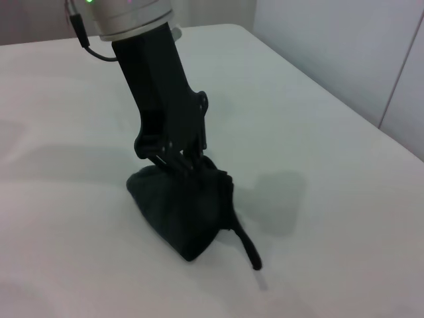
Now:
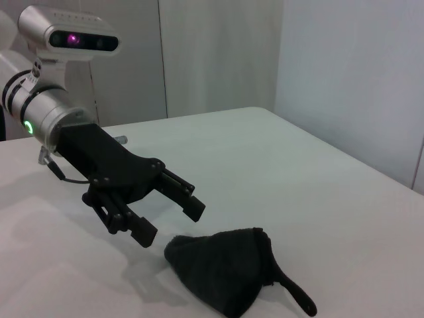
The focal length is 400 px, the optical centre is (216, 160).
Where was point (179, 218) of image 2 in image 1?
hidden
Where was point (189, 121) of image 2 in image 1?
hidden
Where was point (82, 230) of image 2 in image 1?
[42, 155]
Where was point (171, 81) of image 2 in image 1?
out of view
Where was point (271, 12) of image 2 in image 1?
out of view
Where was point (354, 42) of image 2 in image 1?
out of view
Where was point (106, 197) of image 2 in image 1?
moved
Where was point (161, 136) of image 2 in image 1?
hidden
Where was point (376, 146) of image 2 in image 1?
[351, 79]
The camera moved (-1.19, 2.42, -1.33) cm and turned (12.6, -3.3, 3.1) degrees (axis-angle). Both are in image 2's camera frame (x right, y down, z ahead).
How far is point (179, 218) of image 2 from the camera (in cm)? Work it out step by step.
Same point in image 1: hidden, so can't triangulate
Estimated depth ≈ 48.4 cm
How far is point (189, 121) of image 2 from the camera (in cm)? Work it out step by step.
Same point in image 1: hidden, so can't triangulate
Estimated depth ≈ 77.4 cm
